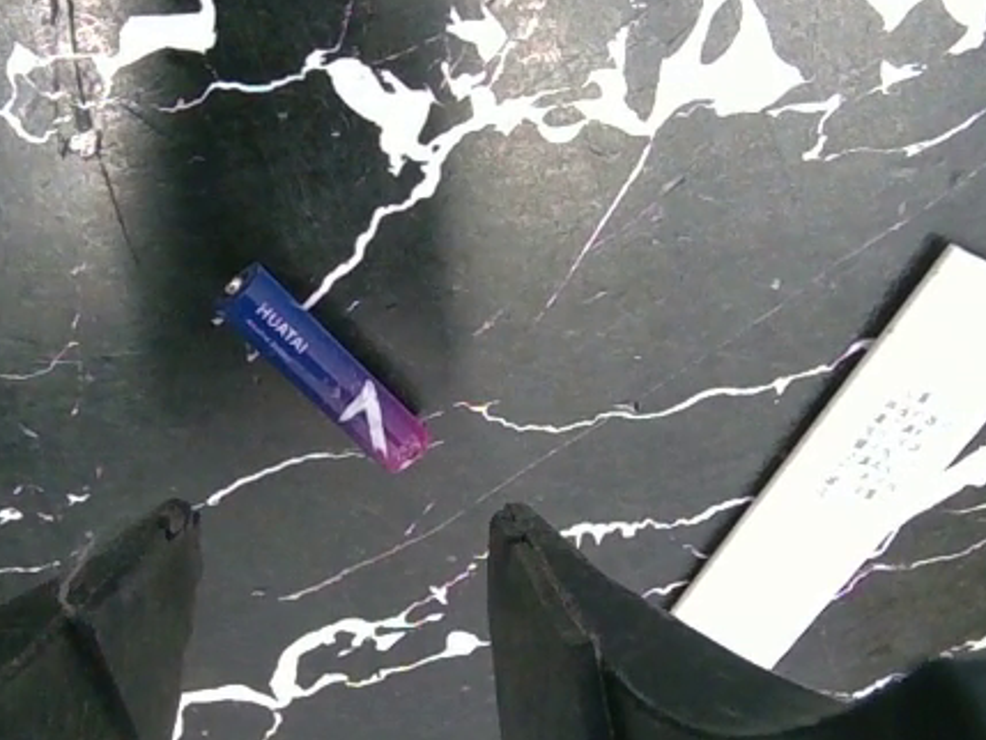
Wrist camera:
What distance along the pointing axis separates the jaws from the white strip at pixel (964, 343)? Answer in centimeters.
3.4
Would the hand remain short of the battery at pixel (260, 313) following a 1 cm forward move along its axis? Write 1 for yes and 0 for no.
1
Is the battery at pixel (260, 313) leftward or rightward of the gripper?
left
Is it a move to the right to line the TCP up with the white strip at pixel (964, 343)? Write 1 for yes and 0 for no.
1
